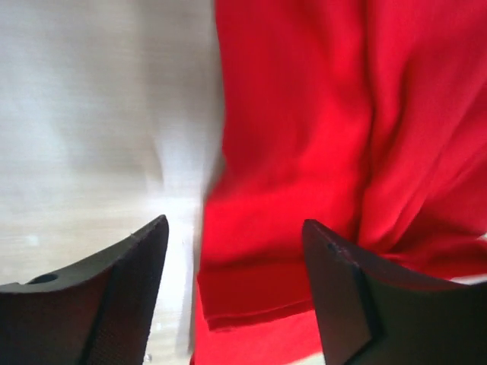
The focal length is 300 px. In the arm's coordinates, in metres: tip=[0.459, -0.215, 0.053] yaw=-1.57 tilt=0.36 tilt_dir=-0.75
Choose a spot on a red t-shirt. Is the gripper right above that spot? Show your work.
Red t-shirt: at (319, 137)
Where the gripper would land: (227, 192)
Error right in the picture ≈ 0.049 m
Error up in the picture ≈ 0.032 m
Picture right, in the arm's axes = (cos(yaw), sin(yaw)) = (cos(-1.57), sin(-1.57)) = (0.001, -1.000)
Picture up, in the arm's axes = (-sin(yaw), cos(yaw)) = (1.000, 0.001)
Move = error right * picture right + error up * picture up = 0.049 * (0.001, -1.000) + 0.032 * (1.000, 0.001) = (0.032, -0.049) m
Goal = tip + move = (0.459, -0.215) + (0.032, -0.049) = (0.491, -0.264) m
Length of the move = sqrt(0.032^2 + (-0.049)^2) = 0.059 m
Lined up (within 0.02 m)? 0.059 >= 0.02, so no
